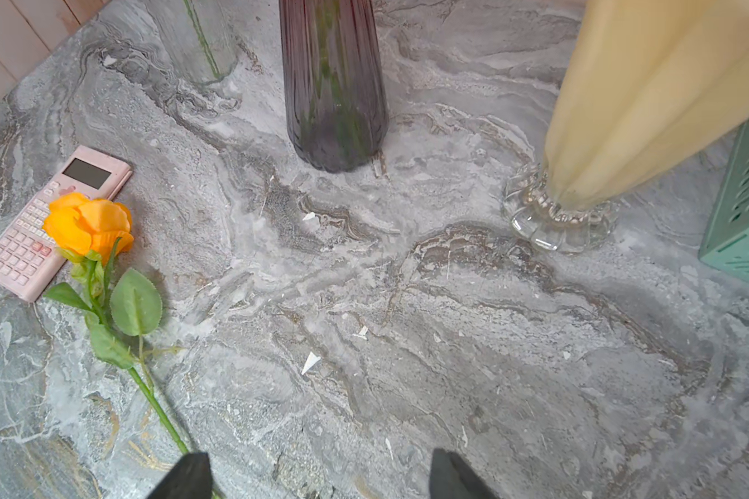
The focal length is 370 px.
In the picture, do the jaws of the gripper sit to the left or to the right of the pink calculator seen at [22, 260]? Right.
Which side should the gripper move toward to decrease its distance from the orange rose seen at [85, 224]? Left.
